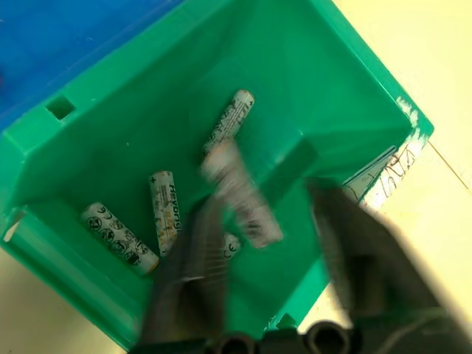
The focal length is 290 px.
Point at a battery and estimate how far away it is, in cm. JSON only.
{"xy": [102, 223], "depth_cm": 15.5}
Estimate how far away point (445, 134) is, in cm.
29.5
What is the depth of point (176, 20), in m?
0.115
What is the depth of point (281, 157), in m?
0.225
